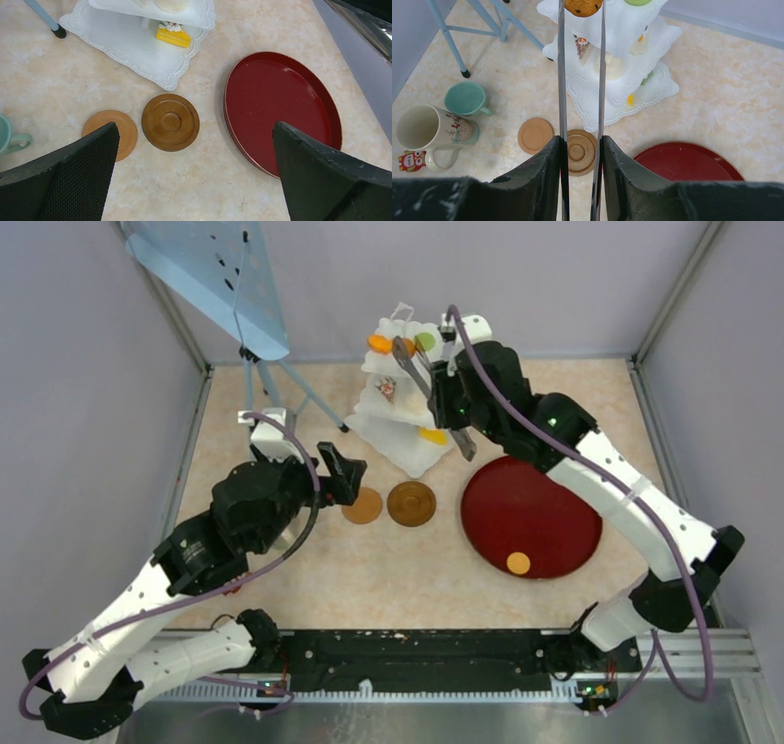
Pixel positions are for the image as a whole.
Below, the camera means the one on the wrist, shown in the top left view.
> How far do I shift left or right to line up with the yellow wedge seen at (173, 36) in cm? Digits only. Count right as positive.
-4.6
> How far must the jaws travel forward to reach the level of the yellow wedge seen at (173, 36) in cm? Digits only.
36.5
